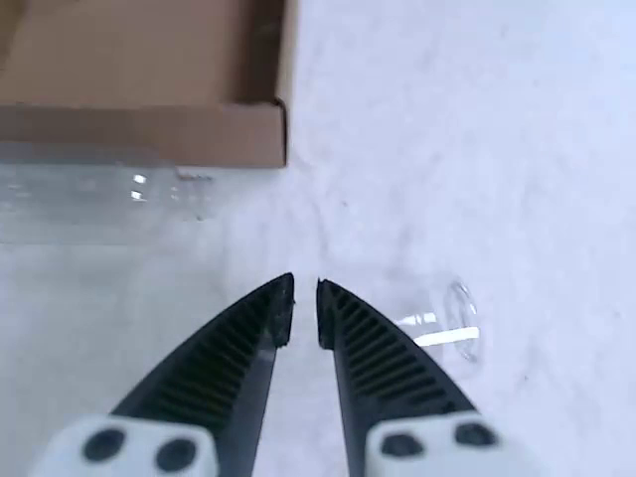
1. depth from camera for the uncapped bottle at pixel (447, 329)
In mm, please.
206 mm
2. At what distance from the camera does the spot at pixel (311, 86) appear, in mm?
246 mm
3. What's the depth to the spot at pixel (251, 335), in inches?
4.4 in
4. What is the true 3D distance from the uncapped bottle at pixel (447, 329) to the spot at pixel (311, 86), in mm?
144 mm
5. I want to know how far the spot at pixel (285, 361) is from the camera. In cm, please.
19.7 cm
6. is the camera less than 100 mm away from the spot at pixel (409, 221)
No
